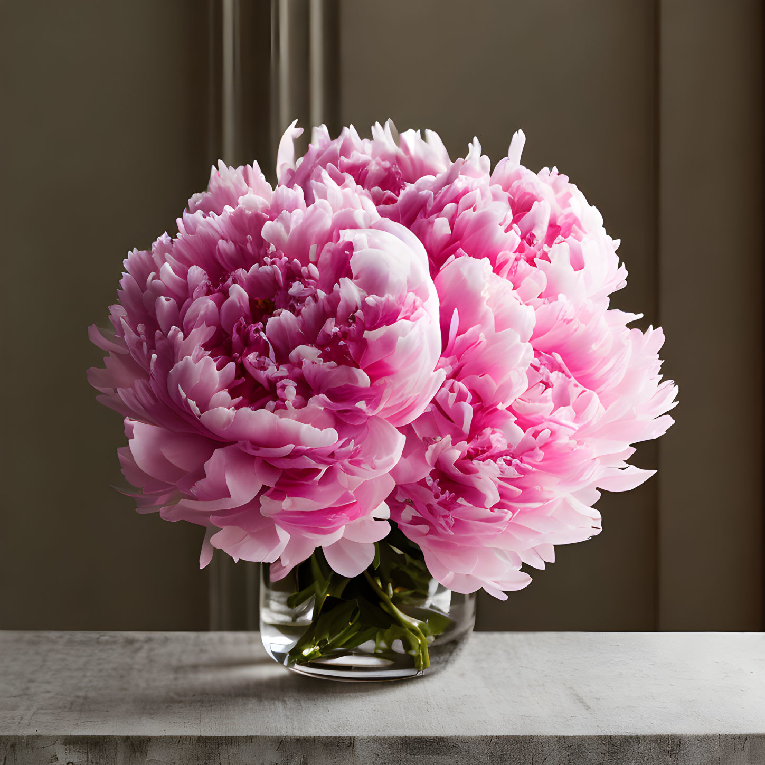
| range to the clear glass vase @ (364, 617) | 63 centimetres |
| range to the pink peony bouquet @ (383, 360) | 54 centimetres |
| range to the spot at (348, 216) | 56 centimetres |
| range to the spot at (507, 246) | 58 centimetres |
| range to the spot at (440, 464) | 56 centimetres |
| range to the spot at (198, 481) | 55 centimetres |
